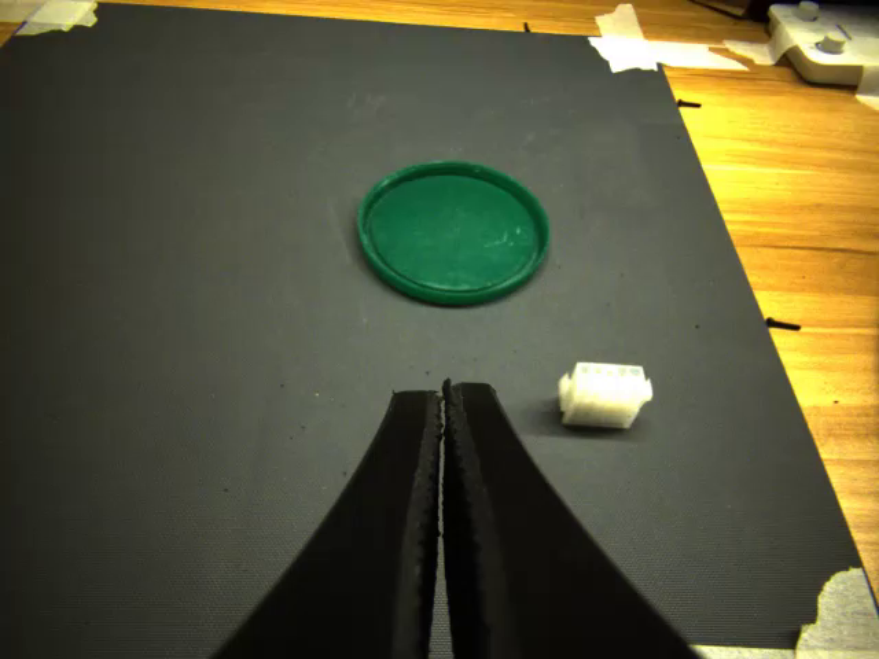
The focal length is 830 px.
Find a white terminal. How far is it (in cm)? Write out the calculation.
Pixel: (602, 394)
Endpoints: (560, 392), (652, 398)
Apparent span = sqrt((652 - 560)**2 + (398 - 392)**2) = 92 px
Actual span ~ 3.3 cm
Distance = focal length * actual span / apparent span = 830 * 3.3 / 92 = 29.8 cm
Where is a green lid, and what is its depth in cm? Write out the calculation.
Pixel: (453, 232)
Endpoints: (360, 233), (547, 233)
Apparent span = 547 - 360 = 187 px
Actual span ~ 8.2 cm
Distance = focal length * actual span / apparent span = 830 * 8.2 / 187 = 36.4 cm
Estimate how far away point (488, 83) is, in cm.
44.7
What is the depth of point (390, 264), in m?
0.351
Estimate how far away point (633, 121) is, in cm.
43.6
